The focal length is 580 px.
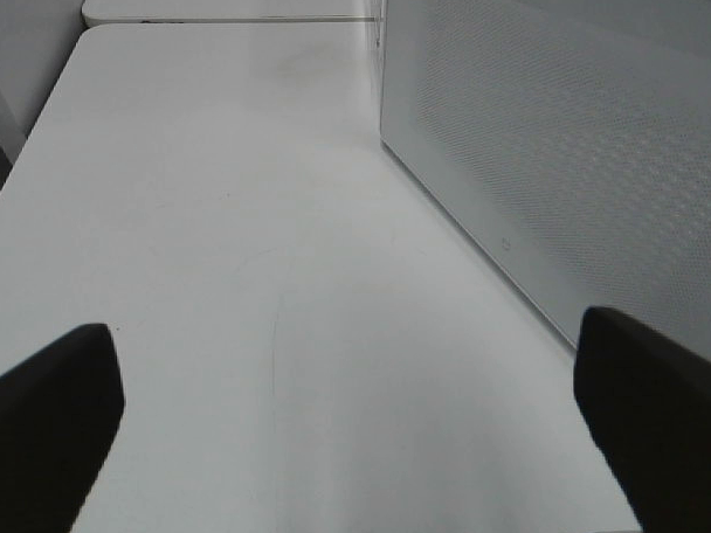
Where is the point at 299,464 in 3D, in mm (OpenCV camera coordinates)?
(-34, 120, 359)

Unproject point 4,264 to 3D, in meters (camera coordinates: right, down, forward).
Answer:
(-0.279, -0.002, 0.461)

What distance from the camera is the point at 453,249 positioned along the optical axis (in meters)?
0.47

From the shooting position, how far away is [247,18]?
0.70 meters

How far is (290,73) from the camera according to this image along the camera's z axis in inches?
24.75

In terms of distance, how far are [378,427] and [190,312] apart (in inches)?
6.42

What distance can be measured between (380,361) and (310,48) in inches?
16.30

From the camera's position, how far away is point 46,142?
1.826ft

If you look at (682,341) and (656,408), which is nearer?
(656,408)

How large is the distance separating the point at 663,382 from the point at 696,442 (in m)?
0.01

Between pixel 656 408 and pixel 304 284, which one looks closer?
pixel 656 408

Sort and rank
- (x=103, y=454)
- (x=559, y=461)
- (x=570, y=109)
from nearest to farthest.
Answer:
(x=103, y=454)
(x=570, y=109)
(x=559, y=461)

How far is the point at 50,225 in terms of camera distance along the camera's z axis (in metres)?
0.49

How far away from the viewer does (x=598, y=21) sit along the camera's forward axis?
0.935 ft

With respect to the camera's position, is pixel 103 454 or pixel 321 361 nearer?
pixel 103 454

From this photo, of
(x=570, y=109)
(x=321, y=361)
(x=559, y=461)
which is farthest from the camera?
(x=321, y=361)

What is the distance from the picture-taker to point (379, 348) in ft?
1.34

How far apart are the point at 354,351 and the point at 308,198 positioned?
0.16m

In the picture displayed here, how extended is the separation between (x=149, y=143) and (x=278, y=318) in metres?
0.25

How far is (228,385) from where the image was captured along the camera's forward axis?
1.287 feet

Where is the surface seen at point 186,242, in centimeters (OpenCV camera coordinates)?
(-13.9, -2.0, 47.3)

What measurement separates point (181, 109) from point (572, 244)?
41.3 cm

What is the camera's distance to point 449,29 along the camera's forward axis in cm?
39.1
